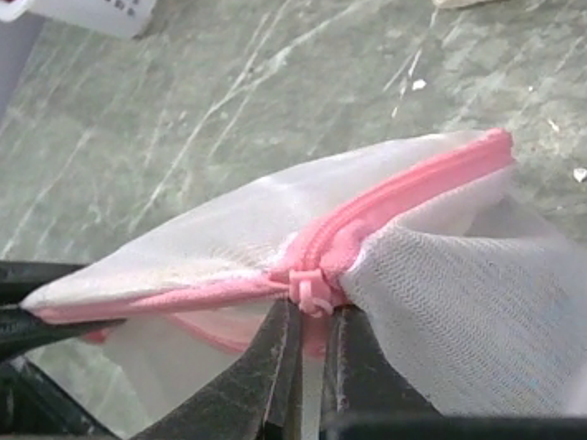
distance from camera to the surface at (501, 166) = 16.1 centimetres
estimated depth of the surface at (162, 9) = 60.0 centimetres
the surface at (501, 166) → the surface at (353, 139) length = 24.2 centimetres
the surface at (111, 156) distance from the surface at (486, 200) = 45.8 centimetres
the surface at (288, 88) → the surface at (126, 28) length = 20.5 centimetres
